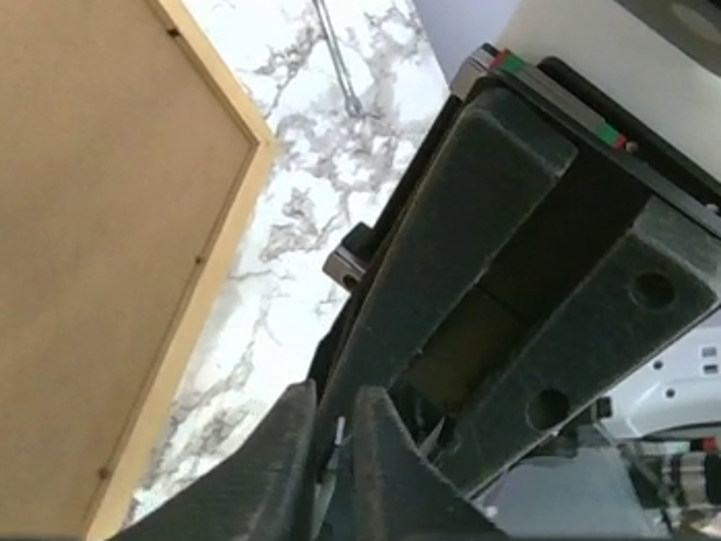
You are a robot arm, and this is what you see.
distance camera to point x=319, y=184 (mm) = 553
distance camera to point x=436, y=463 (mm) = 174
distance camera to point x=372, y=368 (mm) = 173
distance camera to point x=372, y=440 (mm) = 113
